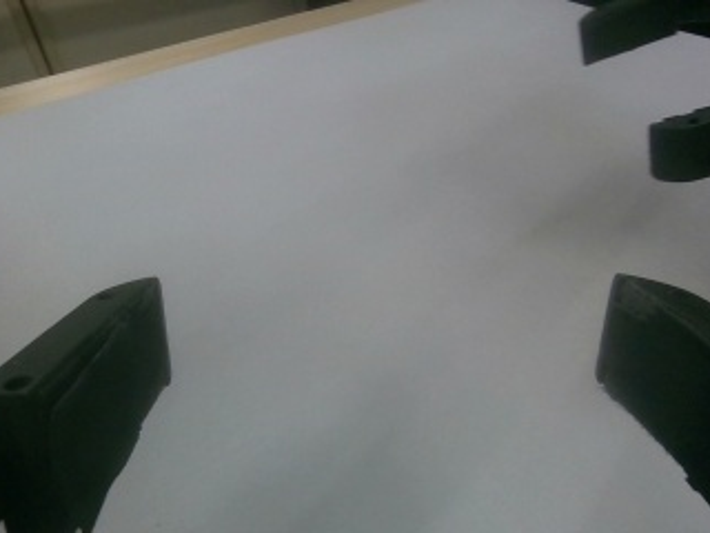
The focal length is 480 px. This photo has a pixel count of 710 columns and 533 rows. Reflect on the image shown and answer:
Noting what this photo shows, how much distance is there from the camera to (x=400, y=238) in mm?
254

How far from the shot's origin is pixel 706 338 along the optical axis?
72 mm

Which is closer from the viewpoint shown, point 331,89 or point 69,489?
point 69,489

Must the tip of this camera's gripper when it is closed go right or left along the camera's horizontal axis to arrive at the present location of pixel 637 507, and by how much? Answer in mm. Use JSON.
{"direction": "right", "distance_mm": 89}

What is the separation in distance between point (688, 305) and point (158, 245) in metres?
0.225

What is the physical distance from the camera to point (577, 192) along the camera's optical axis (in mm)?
290

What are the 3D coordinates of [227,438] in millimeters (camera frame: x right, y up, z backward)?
(-46, -62, -172)

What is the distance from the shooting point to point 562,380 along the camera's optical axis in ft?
0.643

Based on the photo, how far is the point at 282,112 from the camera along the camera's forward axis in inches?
13.61

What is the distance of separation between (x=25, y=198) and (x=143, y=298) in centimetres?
24.1

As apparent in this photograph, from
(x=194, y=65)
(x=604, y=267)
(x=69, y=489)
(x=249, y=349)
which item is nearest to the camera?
(x=69, y=489)

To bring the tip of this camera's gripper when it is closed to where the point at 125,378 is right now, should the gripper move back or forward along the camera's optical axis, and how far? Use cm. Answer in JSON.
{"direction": "back", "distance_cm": 3.8}

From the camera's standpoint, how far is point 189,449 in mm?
168

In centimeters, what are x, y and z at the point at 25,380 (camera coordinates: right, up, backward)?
(-4.2, -1.5, -6.0)

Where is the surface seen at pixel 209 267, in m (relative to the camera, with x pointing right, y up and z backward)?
(-0.071, -0.001, -0.233)

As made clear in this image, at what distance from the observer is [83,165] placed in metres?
0.291

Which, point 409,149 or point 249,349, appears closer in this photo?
point 249,349

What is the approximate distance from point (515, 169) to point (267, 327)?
189 mm

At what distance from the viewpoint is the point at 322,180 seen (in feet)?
0.944

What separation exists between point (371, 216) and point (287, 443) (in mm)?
135

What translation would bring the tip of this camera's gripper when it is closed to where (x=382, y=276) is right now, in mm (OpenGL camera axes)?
(8, 3, -120)

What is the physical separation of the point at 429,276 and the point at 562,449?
9.4 centimetres

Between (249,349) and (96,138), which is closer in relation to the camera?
(249,349)

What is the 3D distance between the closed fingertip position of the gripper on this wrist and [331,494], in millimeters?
83

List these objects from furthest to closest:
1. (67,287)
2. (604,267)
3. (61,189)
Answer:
(61,189) → (604,267) → (67,287)

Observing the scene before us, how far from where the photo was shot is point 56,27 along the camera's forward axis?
4.040 ft
